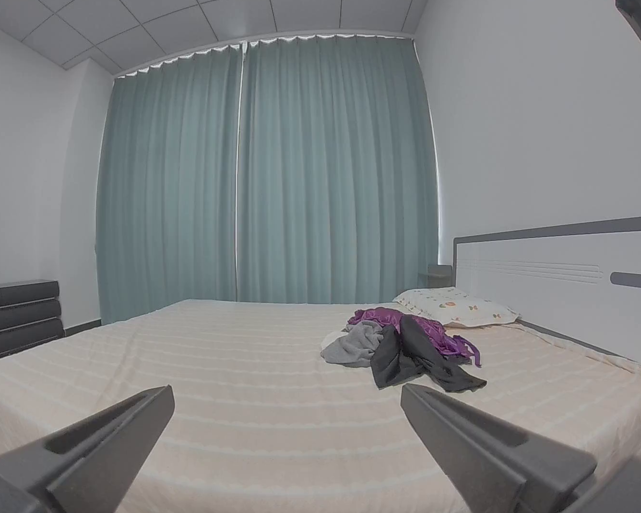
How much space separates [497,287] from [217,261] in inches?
77.93

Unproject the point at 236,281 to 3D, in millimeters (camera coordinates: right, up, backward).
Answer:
(-695, -205, -1975)

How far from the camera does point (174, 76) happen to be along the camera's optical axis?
1974mm

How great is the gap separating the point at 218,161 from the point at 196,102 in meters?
0.705

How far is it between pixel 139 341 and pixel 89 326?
1998 mm

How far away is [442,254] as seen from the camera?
1951 mm

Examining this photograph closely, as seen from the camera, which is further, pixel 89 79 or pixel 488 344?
pixel 89 79

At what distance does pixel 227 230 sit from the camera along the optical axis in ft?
6.475

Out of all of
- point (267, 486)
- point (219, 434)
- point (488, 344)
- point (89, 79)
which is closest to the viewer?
point (267, 486)

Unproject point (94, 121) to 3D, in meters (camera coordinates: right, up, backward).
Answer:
(-2.334, 1.495, -1.798)

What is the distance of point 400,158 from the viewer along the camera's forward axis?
79.03 inches

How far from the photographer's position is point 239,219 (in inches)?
77.77

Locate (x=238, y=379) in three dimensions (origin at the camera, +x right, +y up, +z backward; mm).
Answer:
(-210, -323, -580)

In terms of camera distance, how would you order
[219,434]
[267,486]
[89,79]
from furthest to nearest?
[89,79], [219,434], [267,486]

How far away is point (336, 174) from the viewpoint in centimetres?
199.0

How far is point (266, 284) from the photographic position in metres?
1.984

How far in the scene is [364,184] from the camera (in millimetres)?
1996

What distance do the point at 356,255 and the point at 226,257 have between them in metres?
1.068

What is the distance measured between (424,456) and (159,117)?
2.951 metres

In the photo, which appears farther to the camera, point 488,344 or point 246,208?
point 246,208

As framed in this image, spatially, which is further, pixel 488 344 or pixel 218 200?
pixel 218 200

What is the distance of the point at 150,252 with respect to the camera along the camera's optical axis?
77.47 inches

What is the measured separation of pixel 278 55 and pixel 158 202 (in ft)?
5.903
